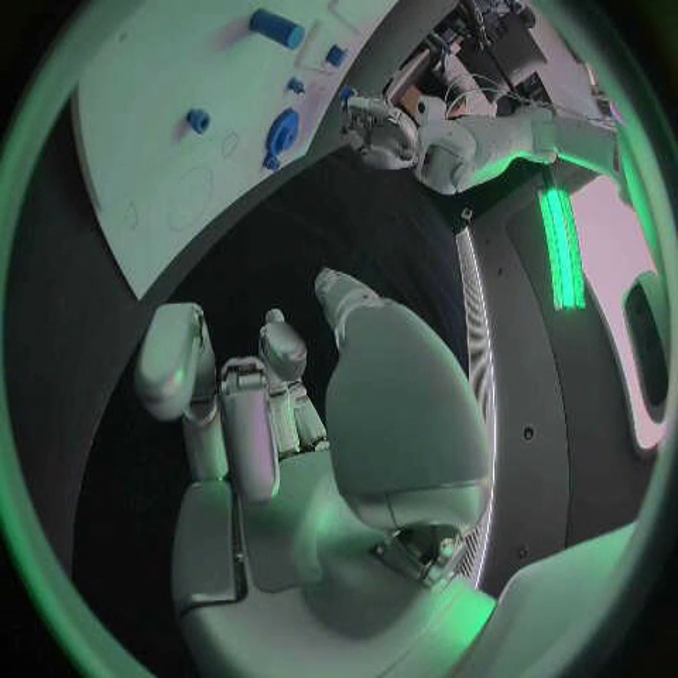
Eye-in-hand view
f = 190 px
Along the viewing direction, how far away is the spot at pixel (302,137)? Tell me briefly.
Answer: 0.276 meters or so.
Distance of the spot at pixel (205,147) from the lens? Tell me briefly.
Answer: About 0.118 meters from the camera.
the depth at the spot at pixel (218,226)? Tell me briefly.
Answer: Roughly 0.255 meters.
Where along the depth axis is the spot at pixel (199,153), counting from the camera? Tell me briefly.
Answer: Looks like 0.116 meters.
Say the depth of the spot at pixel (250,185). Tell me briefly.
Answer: Around 0.241 meters.
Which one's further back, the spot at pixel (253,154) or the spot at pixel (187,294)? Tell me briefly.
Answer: The spot at pixel (187,294) is further away.
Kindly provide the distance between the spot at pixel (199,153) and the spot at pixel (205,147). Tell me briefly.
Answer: Looks like 0.007 meters.
